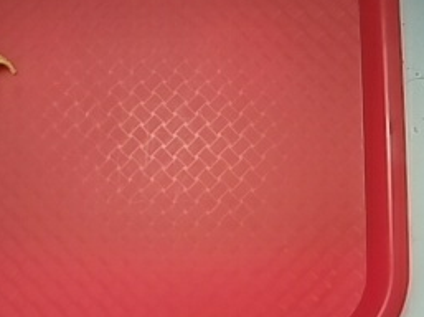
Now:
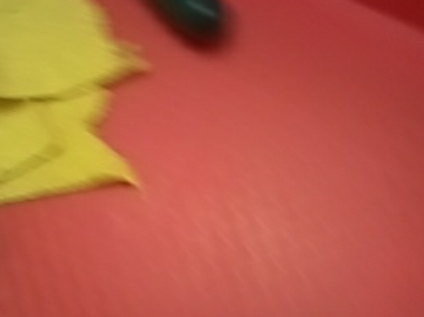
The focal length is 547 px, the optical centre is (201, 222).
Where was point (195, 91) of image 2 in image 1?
out of view
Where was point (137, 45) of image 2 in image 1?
out of view
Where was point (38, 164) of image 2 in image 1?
out of view
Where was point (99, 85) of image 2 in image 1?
out of view
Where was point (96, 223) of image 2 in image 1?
out of view
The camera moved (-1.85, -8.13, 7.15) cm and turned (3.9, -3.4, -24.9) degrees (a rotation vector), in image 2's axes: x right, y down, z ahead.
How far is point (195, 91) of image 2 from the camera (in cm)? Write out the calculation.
Same point in image 1: out of view, so can't triangulate
Depth by eye ~ 23.7 cm
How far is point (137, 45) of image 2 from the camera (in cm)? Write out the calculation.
Same point in image 1: out of view, so can't triangulate
Depth by eye ~ 24.1 cm
